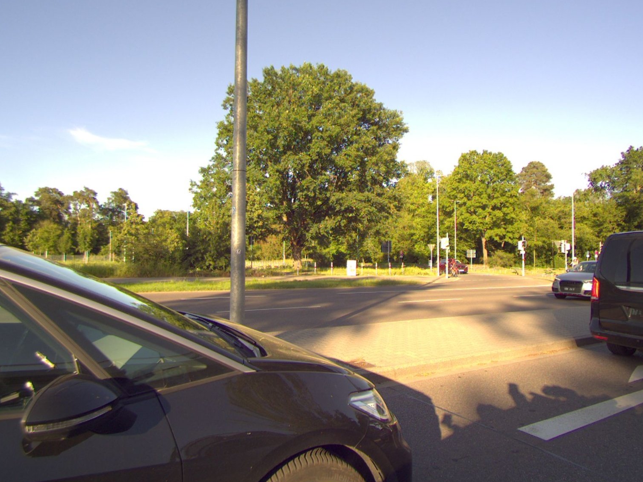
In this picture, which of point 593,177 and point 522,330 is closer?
point 522,330

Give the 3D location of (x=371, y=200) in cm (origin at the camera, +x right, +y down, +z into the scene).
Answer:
(467, -373, 4043)

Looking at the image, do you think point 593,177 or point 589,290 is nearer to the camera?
point 589,290

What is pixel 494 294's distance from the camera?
15671mm

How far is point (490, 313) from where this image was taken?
943 centimetres

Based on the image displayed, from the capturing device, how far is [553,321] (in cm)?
856

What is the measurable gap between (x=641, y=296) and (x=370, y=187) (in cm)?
3300

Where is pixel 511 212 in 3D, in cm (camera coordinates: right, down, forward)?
(3297, -485, 7567)

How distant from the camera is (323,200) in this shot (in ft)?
160

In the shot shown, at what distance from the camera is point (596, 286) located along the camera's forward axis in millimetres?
6366

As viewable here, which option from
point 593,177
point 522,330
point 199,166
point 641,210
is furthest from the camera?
point 593,177

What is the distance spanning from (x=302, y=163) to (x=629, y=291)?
33.6 m

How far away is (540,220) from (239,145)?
3203 inches

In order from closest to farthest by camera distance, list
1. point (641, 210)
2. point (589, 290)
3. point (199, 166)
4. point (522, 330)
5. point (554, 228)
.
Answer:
point (589, 290) → point (522, 330) → point (199, 166) → point (641, 210) → point (554, 228)

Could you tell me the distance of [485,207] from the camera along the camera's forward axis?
75.9m

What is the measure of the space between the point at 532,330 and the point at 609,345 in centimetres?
110

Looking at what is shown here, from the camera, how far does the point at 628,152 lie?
79.9 m

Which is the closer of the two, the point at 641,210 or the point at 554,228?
the point at 641,210

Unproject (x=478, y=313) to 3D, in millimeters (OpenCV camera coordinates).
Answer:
(3403, 1530, 9385)

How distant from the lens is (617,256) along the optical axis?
240 inches

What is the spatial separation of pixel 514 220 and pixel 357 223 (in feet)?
133

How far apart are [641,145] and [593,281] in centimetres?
9287

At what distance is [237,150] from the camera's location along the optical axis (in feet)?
17.5
